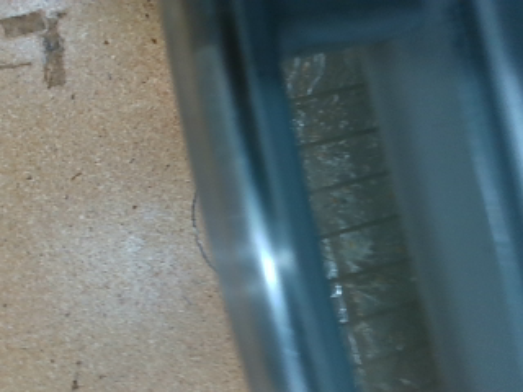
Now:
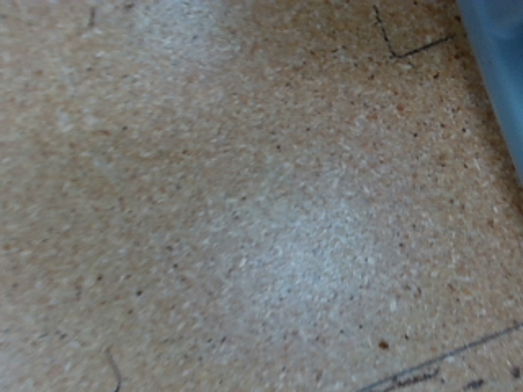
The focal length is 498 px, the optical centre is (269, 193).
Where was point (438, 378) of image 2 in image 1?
out of view
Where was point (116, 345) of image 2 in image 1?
out of view
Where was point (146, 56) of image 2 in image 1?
out of view
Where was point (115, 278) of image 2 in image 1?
out of view
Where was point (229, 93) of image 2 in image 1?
out of view
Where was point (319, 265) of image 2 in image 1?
out of view
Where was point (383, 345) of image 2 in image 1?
out of view
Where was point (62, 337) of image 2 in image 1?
out of view
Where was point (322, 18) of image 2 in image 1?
out of view
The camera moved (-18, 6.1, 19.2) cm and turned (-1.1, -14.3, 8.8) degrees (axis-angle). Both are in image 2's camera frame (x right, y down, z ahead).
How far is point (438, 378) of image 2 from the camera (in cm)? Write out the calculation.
Match in image 1: out of view, so can't triangulate
Estimated depth ≈ 15.0 cm
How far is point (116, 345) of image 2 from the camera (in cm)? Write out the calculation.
Match in image 1: out of view, so can't triangulate
Estimated depth ≈ 15.3 cm
